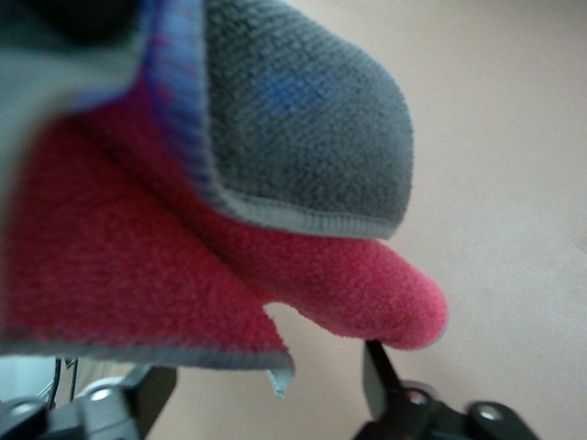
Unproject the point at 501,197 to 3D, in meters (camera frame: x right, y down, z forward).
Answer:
(0.237, -0.028, 0.406)

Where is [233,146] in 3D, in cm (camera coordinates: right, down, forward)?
(-1.3, -1.5, 7.3)

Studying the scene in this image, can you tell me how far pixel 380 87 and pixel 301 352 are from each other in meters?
0.427

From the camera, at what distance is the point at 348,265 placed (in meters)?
0.101

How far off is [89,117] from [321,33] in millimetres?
51

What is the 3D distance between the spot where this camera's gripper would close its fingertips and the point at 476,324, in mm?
288

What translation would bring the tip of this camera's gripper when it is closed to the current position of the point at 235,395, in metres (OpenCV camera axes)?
(-0.073, 0.183, 0.327)

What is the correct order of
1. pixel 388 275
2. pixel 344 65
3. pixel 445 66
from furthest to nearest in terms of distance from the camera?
pixel 445 66 → pixel 388 275 → pixel 344 65

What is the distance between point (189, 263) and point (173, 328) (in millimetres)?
14

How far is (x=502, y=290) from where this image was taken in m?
0.367

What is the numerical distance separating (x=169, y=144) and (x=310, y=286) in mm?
53

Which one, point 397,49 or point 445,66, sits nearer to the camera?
point 445,66

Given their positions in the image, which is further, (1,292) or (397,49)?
(397,49)

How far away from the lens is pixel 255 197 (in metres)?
0.078

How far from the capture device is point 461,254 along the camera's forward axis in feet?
1.326

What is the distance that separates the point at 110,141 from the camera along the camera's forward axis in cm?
6.8

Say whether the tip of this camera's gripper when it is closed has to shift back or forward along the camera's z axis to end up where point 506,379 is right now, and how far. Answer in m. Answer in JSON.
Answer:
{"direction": "forward", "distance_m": 0.170}

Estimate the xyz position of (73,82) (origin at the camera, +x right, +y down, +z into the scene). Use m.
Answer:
(-0.037, -0.023, 0.059)

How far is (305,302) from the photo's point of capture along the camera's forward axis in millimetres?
104

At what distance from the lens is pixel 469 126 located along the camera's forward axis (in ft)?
1.532

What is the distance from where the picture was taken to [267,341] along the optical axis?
8.9 cm

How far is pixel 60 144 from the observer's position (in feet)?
0.209

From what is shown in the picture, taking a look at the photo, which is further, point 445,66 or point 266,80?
point 445,66

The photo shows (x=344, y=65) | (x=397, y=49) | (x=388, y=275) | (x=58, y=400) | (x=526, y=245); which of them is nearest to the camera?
(x=344, y=65)

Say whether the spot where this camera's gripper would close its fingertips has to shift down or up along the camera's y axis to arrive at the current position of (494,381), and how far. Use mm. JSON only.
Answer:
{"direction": "down", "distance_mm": 95}

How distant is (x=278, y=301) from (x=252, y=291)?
1.2cm

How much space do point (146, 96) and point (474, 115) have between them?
1.633 feet
